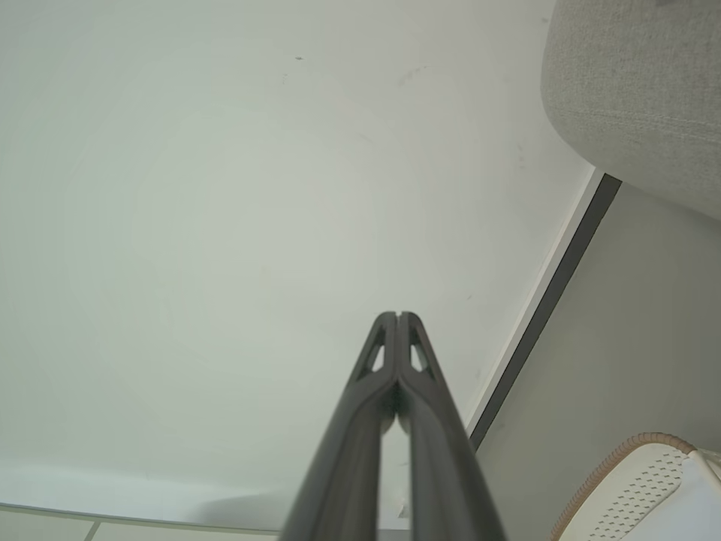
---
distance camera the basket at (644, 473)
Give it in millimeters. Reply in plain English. The basket at (644, 473) sits about 379 mm away.
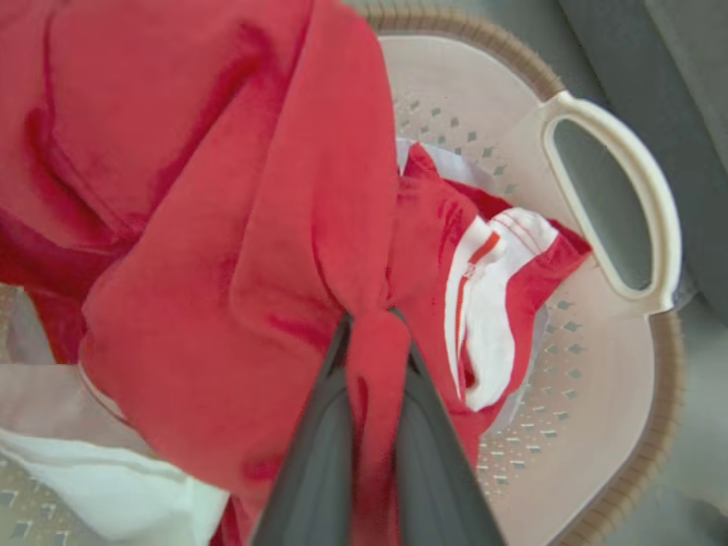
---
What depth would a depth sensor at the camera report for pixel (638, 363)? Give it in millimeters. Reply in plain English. It's about 169 mm away.
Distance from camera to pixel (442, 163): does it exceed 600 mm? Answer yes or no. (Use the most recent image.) No
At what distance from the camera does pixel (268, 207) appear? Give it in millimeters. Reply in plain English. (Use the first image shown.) The depth is 671 mm.
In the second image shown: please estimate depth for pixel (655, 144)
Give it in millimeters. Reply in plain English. Close to 332 mm.
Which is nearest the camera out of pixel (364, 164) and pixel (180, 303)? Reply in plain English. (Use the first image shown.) Pixel (364, 164), it seems.
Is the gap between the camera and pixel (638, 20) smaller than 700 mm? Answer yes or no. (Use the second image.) Yes
